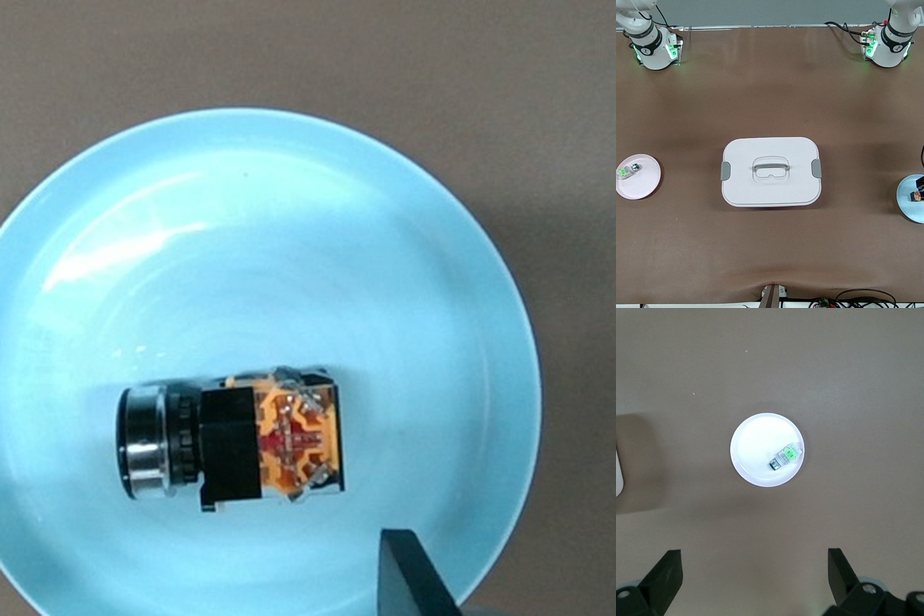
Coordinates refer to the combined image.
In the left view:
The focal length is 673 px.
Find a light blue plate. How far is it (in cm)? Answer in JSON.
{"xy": [99, 287], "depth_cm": 22.1}
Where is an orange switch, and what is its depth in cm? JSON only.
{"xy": [264, 438], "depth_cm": 19.9}
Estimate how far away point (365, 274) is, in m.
0.21
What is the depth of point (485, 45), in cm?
21.1
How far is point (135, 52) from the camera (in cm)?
21.9
